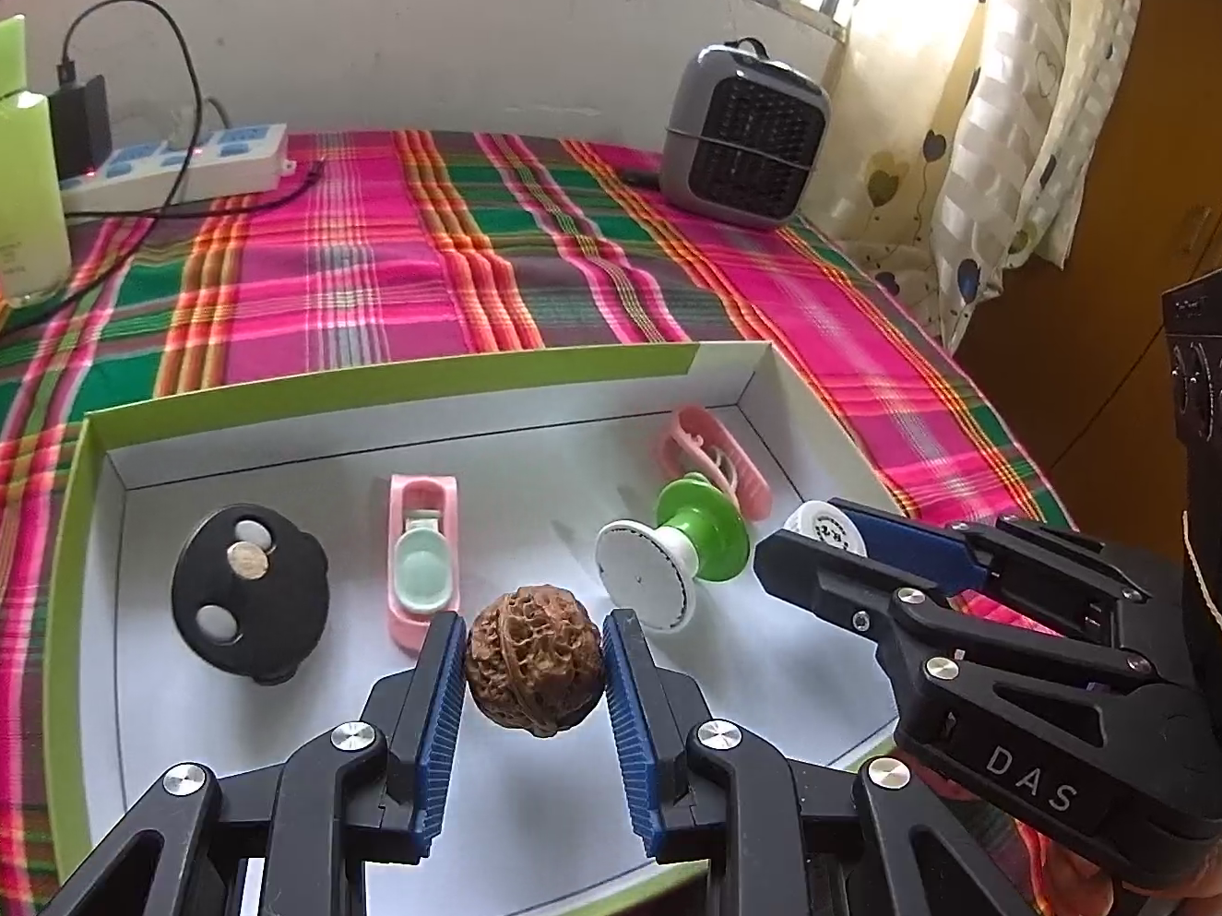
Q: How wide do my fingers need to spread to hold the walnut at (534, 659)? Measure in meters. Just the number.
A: 0.028
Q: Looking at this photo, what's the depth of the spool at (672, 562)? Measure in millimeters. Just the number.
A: 136
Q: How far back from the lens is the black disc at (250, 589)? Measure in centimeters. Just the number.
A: 12.0
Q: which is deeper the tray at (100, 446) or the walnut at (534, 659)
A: tray
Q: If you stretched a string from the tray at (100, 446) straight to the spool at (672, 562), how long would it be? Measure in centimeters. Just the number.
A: 16.4
